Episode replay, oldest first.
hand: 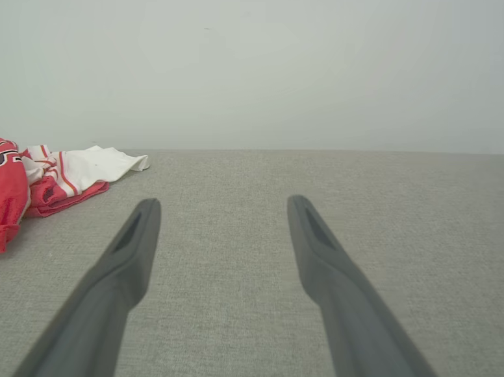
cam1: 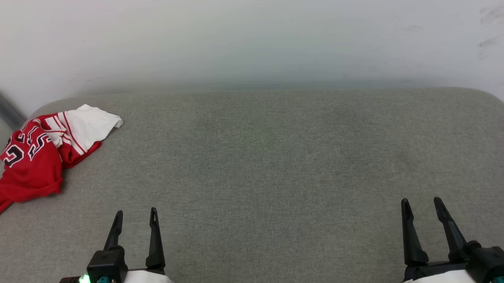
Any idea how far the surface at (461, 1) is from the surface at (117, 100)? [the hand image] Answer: about 670 millimetres
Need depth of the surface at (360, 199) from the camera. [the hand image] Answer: about 355 millimetres
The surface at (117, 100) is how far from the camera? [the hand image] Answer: about 655 millimetres
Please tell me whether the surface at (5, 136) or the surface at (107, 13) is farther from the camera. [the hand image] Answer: the surface at (5, 136)
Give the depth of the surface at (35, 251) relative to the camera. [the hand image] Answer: about 285 millimetres
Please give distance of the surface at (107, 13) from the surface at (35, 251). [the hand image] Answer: about 486 millimetres
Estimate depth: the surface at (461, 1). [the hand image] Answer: about 542 millimetres
